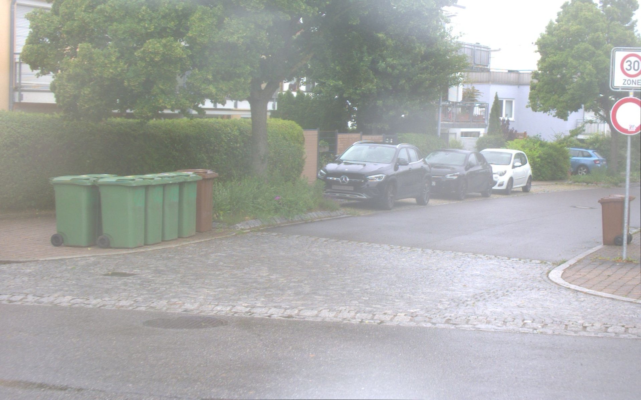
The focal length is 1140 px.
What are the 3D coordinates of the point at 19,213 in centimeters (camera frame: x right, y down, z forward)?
(-577, 34, 2209)

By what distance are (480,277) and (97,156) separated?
9.80m

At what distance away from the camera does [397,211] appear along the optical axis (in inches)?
1070

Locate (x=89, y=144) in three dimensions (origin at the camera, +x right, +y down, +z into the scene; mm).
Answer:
(-4516, -1002, 22602)

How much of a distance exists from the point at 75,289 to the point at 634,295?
672 cm

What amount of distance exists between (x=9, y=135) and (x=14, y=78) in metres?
8.24

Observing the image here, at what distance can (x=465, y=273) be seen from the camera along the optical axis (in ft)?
52.1

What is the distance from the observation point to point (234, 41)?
62.6ft

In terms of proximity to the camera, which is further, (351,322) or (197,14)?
(197,14)

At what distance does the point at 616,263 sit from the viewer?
1800cm

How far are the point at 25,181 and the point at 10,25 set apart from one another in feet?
28.5

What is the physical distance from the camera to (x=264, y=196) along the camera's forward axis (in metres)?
21.7

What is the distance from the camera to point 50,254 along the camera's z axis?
16502 mm

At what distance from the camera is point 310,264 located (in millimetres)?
16228

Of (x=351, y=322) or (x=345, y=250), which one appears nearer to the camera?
(x=351, y=322)

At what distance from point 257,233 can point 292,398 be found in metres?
12.4

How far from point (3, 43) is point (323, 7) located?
10213mm

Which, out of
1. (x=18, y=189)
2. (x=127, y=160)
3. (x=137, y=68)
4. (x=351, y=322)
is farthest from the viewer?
(x=127, y=160)

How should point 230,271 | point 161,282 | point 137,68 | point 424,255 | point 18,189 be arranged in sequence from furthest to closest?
point 18,189, point 137,68, point 424,255, point 230,271, point 161,282

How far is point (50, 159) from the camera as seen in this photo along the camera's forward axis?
2208 centimetres

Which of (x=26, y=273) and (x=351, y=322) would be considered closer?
(x=351, y=322)

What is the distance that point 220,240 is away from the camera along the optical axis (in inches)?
738

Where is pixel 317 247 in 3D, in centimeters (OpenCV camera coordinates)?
(0, 83, 1836)
